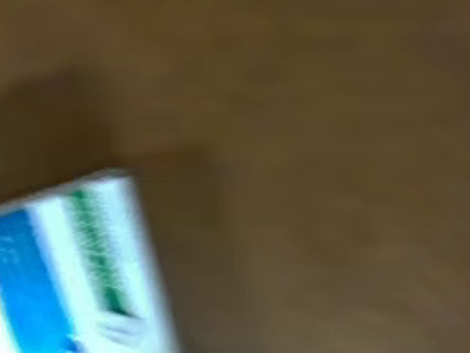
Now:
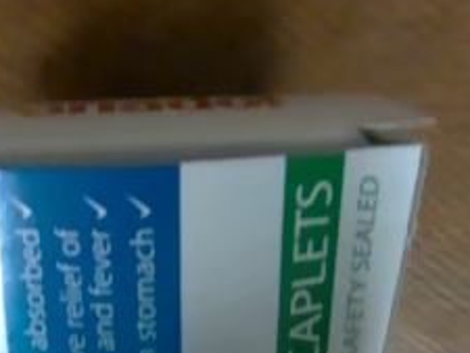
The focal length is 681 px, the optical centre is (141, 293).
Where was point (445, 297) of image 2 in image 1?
[262, 310]
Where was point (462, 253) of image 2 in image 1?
[267, 285]
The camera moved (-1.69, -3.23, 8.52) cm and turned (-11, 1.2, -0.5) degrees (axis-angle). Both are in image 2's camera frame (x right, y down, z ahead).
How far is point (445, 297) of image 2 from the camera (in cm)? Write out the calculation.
Same point in image 1: (262, 310)
Lens distortion: small
With the camera's turn undone = (262, 310) rotated by (11, -1.2, 0.5) degrees = (249, 179)
Disparity in x = 249 − 445 = -196 px
Pixels from centre = 249 − 141 = 108 px
Depth = (focal length × move right − pixels from centre × move ahead) ÷ disparity = (681 × (-1.69) − 108 × 8.52) ÷ (-196) = (-1150.89 − 920.16) ÷ (-196) = -2071.05 ÷ (-196) = 10.6 cm
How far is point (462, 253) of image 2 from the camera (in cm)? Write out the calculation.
Same point in image 1: (267, 285)
Lens distortion: small
With the camera's turn undone = (267, 285) rotated by (11, -1.2, 0.5) degrees = (255, 154)
Disparity in x = 255 − 462 = -207 px
Pixels from centre = 255 − 141 = 114 px
Depth = (focal length × move right − pixels from centre × move ahead) ÷ disparity = (681 × (-1.69) − 114 × 8.52) ÷ (-207) = (-1150.89 − 971.28) ÷ (-207) = -2122.17 ÷ (-207) = 10.3 cm
